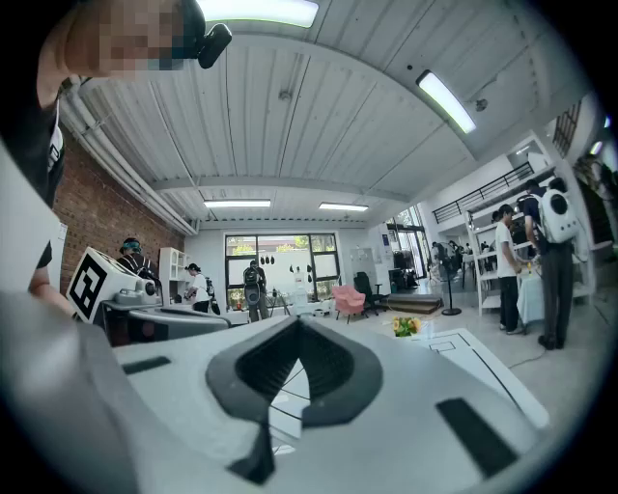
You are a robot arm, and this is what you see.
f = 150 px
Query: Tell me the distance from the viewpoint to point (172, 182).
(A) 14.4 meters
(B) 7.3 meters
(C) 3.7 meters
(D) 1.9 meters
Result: (D)
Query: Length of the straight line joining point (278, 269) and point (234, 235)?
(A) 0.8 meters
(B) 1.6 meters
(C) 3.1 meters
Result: (B)
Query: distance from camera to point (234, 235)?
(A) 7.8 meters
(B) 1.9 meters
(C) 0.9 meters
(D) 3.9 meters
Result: (D)
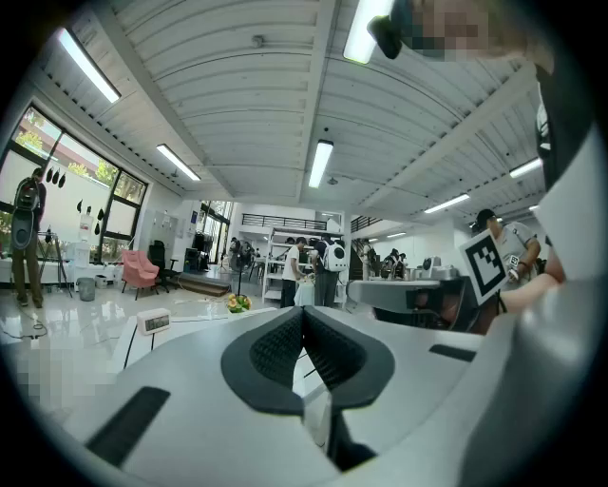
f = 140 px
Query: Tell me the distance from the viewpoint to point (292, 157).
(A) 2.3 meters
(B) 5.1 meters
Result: (A)
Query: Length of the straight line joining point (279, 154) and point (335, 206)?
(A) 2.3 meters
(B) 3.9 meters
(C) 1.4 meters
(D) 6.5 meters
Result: (A)
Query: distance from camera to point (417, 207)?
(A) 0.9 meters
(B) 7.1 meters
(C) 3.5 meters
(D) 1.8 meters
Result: (C)
